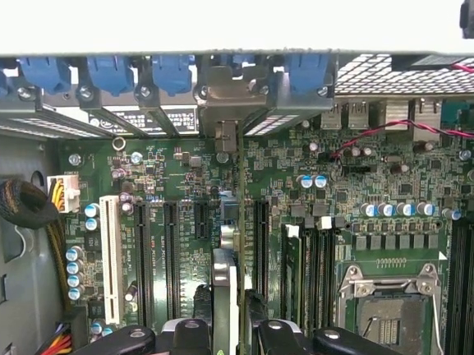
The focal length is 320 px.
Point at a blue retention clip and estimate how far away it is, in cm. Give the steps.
Location: (108, 75)
Edges: (90, 76), (132, 76)
Size in pixels = 132 − 90 = 42 px
True size ≈ 1.3 cm
Depth = focal length × true size / size in pixels = 320 × 1.3 / 42 = 9.9 cm
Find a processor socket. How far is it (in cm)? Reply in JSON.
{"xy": [387, 311], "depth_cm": 23.3}
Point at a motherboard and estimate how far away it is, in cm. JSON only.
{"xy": [334, 162], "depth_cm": 22.2}
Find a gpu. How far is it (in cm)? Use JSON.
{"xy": [226, 286], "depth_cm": 14.9}
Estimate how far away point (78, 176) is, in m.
0.219
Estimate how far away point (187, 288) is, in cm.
22.9
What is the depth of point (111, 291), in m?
0.216
